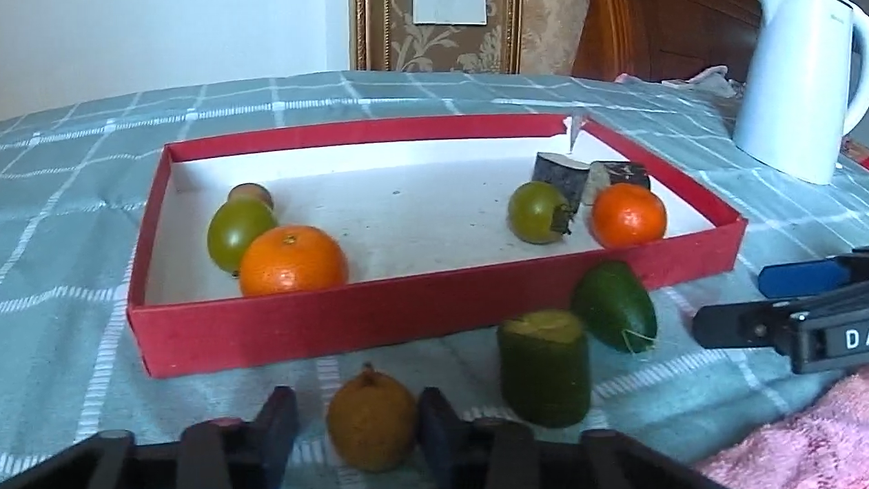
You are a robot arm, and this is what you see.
Q: Determine the physical width of the brown fruit.
A: 2.9cm.
Q: Could you estimate how far the green stub is from the camera?
A: 15.7cm.
Q: What's the depth to the brown fruit?
A: 14.4cm.
